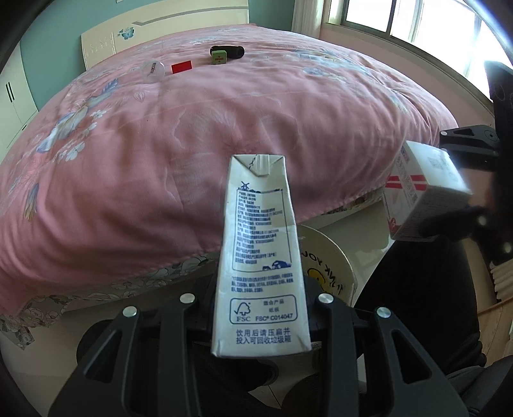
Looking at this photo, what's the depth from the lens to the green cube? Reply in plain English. The green cube is at a depth of 311 mm.
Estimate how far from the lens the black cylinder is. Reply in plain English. The z-distance from the camera to the black cylinder is 323 mm.
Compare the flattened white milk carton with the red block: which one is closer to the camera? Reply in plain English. From the camera's viewpoint, the closer of the flattened white milk carton and the red block is the flattened white milk carton.
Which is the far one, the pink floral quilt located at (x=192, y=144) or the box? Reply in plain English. Given the pink floral quilt and the box, the farther one from the lens is the pink floral quilt.
